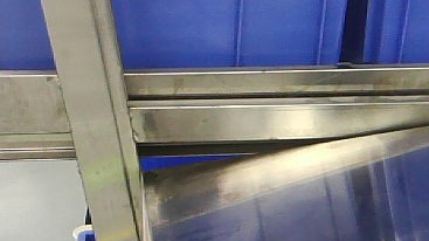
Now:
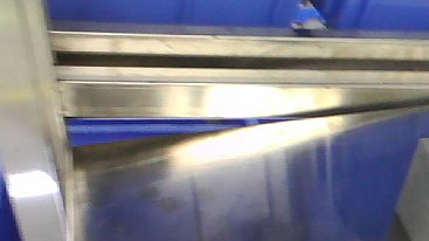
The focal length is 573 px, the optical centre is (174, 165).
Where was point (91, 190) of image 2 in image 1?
[161, 193]
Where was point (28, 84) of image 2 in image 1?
[106, 110]
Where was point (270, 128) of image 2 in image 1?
[324, 144]
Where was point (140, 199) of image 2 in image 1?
[206, 195]
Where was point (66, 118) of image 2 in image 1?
[137, 145]
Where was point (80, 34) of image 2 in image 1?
[148, 75]
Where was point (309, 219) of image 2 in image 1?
[365, 193]
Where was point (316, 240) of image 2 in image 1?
[374, 204]
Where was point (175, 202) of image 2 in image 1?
[238, 194]
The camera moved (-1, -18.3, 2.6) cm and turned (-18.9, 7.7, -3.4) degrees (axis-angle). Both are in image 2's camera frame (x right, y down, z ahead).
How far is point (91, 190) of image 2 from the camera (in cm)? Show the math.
In image 1: (161, 193)
Lens distortion: small
With the camera's turn undone = (161, 193) rotated by (18.9, -7.7, 3.4) degrees = (85, -5)
Shift in y = -5 - 190 = -195 px
Pixels from centre = -5 - 165 = -170 px
Depth = (focal length · move down - pixels from centre · move ahead) / shift = (573 · (-18.3) - (-170) · 2.6) / (-195) = (-10485.9 - (-442)) / (-195) = -10043.9 / (-195) = 51.5 cm
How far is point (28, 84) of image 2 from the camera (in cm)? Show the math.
In image 1: (106, 110)
Lens distortion: small
With the camera's turn undone = (106, 110) rotated by (18.9, -7.7, 3.4) degrees = (25, -106)
Shift in y = -106 - 84 = -190 px
Pixels from centre = -106 - 165 = -271 px
Depth = (focal length · move down - pixels from centre · move ahead) / shift = (573 · (-18.3) - (-271) · 2.6) / (-190) = (-10485.9 - (-704.6)) / (-190) = -9781.3 / (-190) = 51.5 cm
